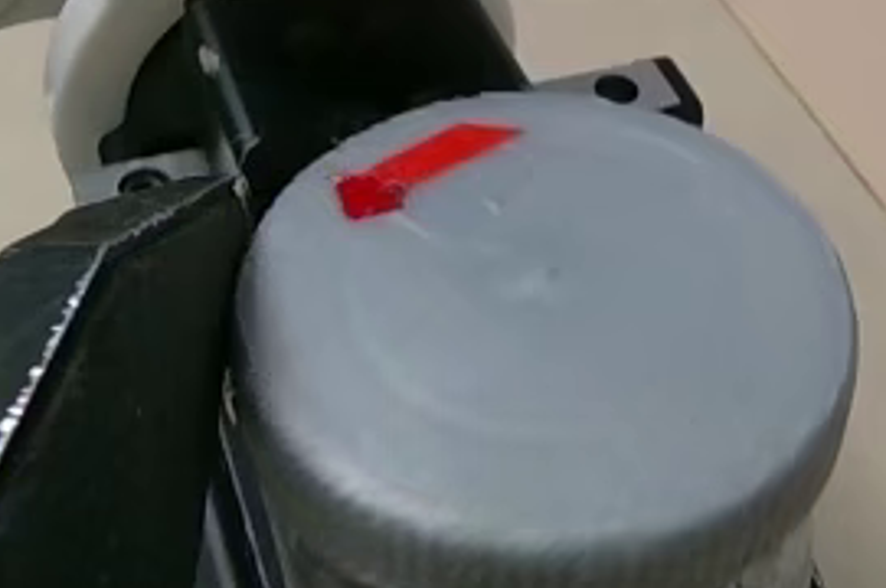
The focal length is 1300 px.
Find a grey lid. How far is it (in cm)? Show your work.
Position in the image: (550, 344)
Edges: (250, 359), (851, 359)
Size in the image = 851 − 250 = 601 px
Actual size ≈ 4.3 cm
Depth = focal length × actual size ÷ size in the image = 1300 × 4.3 ÷ 601 = 9.3 cm
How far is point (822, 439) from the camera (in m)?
0.088
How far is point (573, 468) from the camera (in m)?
0.083
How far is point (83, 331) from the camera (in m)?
0.069
